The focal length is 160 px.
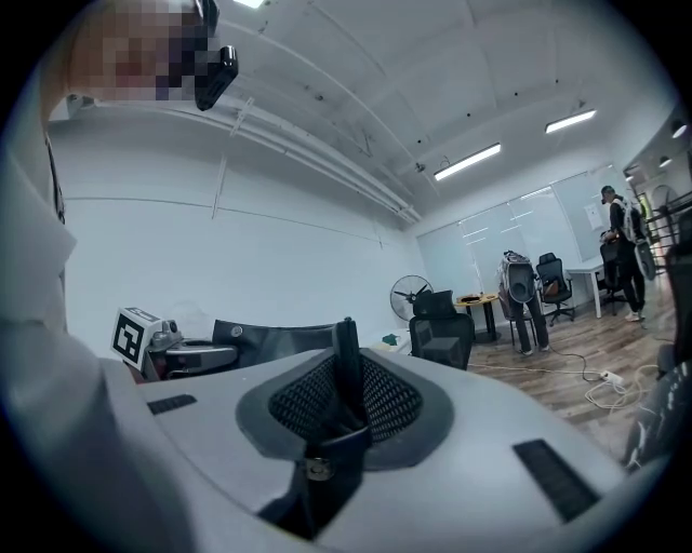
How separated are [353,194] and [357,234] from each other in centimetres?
91.9

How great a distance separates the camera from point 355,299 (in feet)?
6.972

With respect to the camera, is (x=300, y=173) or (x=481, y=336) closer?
(x=300, y=173)

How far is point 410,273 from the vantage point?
12.383 ft

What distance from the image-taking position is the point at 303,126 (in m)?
1.990

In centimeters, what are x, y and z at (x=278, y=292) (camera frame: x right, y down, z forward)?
(-62.9, 17.9, 141.8)

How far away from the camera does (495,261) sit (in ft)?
9.006

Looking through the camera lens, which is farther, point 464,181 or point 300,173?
point 464,181

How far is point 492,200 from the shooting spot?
2.683m

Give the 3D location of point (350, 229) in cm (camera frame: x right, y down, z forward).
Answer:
(5.5, -68.1, 252.6)

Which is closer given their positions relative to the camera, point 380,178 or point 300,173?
point 300,173

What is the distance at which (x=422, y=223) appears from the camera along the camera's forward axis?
12.646 ft

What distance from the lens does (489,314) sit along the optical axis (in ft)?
8.333

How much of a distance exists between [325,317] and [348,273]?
700 millimetres

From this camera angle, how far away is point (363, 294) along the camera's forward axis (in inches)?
89.74

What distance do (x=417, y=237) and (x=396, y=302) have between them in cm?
206.4

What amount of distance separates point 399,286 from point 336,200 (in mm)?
1828
